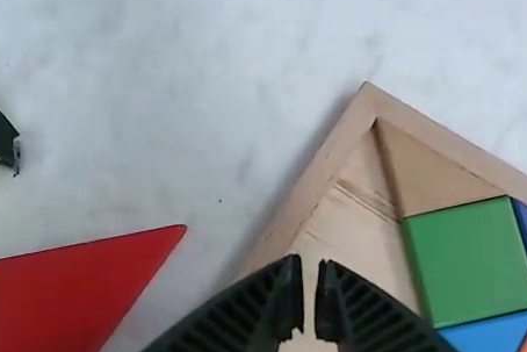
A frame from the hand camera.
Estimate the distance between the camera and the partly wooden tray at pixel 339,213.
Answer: Around 0.167 m
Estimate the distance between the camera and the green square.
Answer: Around 0.159 m
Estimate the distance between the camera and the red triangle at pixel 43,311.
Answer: Around 0.154 m
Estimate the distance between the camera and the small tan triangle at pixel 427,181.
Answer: Around 0.165 m
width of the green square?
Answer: Around 0.035 m
